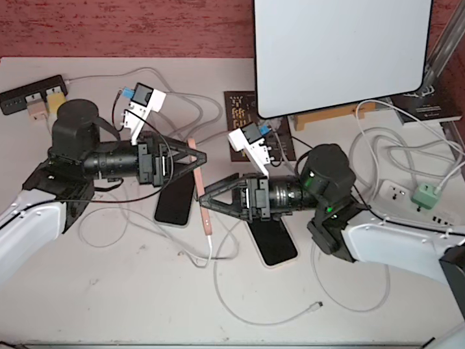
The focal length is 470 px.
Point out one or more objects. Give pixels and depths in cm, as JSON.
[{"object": "green plug adapter", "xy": [425, 195], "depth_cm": 92.2}, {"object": "white tablet panel", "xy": [345, 39], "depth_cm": 105.9}, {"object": "black booklet right corner", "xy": [430, 104], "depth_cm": 114.2}, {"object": "black power strip", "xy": [13, 101], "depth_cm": 111.5}, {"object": "wooden tablet stand", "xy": [300, 121], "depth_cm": 107.4}, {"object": "white cables right side", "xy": [386, 132], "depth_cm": 111.2}]
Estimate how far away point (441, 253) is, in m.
0.507
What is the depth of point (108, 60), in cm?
123.7
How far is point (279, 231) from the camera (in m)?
0.937
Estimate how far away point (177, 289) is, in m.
0.873
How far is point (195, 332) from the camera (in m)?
0.827
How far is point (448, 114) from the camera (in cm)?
111.8
